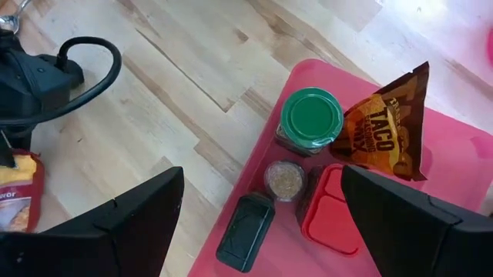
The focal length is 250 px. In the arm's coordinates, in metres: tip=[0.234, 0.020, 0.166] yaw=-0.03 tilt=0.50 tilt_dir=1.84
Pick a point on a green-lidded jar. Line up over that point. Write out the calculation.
Green-lidded jar: pixel (312, 118)
Going straight down, the gripper lands at: (278, 173)
Gap right in the image: about 0.026 m
Gap up in the image: about 0.041 m
Image right, in the arm's axes = (cos(yaw), sin(yaw)) = (cos(-0.03), sin(-0.03)) = (1.000, -0.030)
Image up, in the arm's axes = (-sin(yaw), cos(yaw)) = (0.030, 1.000)
Move = gap right * image right + gap up * image up = 0.026 * (1.000, -0.030) + 0.041 * (0.030, 1.000) = (0.027, 0.040) m
Goal = tip + move = (0.234, 0.020) + (0.027, 0.040) = (0.261, 0.060) m
Distance to move = sqrt(0.027^2 + 0.040^2) = 0.048 m
Already lined up (within 0.02 m)? 0.048 >= 0.02, so no
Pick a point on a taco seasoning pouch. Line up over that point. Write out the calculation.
Taco seasoning pouch: pixel (385, 131)
Going straight down, the gripper lands at: (278, 173)
Gap right in the image: about 0.086 m
Gap up in the image: about 0.035 m
Image right, in the arm's axes = (cos(yaw), sin(yaw)) = (cos(-0.03), sin(-0.03)) = (1.000, -0.030)
Image up, in the arm's axes = (-sin(yaw), cos(yaw)) = (0.030, 1.000)
Move = gap right * image right + gap up * image up = 0.086 * (1.000, -0.030) + 0.035 * (0.030, 1.000) = (0.087, 0.032) m
Goal = tip + move = (0.234, 0.020) + (0.087, 0.032) = (0.321, 0.052) m
Distance to move = sqrt(0.087^2 + 0.032^2) = 0.093 m
Already lined up (within 0.02 m)? 0.093 >= 0.02, so no
